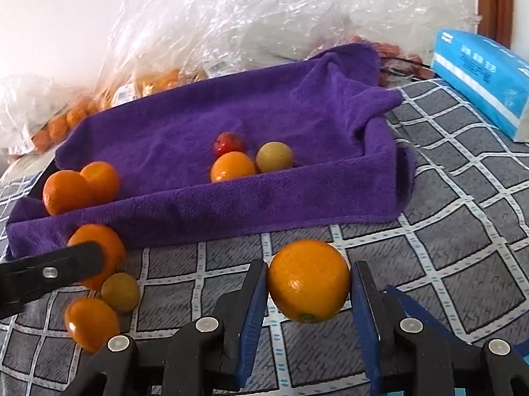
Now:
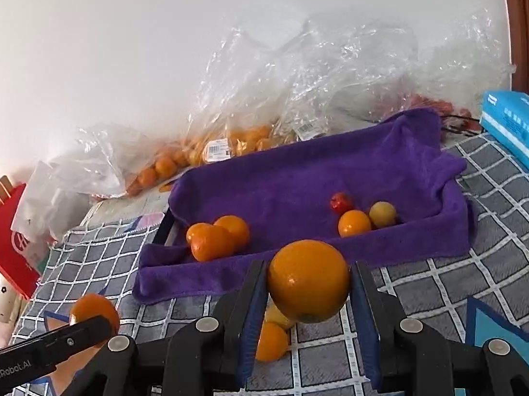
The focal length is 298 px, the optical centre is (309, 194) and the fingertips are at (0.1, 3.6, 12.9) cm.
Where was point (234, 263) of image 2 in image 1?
[79, 216]
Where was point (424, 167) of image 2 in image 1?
[345, 105]
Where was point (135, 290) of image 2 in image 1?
[8, 251]
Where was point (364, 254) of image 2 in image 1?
[237, 210]
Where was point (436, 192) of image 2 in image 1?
[354, 133]
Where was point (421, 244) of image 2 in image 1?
[321, 200]
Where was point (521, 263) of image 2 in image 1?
[479, 242]
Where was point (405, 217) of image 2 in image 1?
[305, 163]
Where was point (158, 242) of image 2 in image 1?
[33, 196]
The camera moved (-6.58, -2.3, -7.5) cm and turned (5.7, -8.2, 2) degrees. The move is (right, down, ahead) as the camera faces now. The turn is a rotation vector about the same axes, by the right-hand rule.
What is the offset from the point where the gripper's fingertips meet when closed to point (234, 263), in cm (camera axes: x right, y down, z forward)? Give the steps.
In image 1: (79, 216)
Lens distortion: too large to triangulate
Depth ≈ 25.3 cm
Right of the camera ≈ -6.7 cm
Down from the camera ≈ 6.1 cm
Offset = (right, down, depth) - fingertips = (-6.7, 6.1, 25.3) - (0.1, 3.6, 12.9) = (-6.8, 2.5, 12.4) cm
Between the fingers? no
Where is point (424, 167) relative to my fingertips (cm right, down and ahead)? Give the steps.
In image 1: (345, 105)
Lens distortion: too large to triangulate
Depth ≈ 31.7 cm
Right of the camera ≈ 12.9 cm
Down from the camera ≈ -3.0 cm
Offset = (right, down, depth) - fingertips = (12.9, -3.0, 31.7) - (0.1, 3.6, 12.9) = (12.8, -6.6, 18.8) cm
Between the fingers? no
